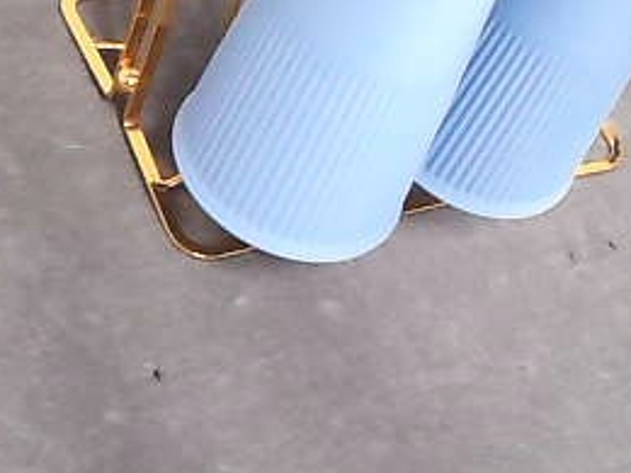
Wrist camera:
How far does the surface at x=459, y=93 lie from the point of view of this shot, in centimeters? Roughly 36.5 cm
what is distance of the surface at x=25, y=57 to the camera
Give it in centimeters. Roughly 41.4 cm
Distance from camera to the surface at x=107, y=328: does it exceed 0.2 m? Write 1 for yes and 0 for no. 1
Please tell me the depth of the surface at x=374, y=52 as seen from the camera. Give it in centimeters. Roughly 29.8 cm
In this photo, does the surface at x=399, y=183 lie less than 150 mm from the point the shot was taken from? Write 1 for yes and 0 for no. 0
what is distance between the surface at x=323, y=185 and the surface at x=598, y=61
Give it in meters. Roughly 0.097 m
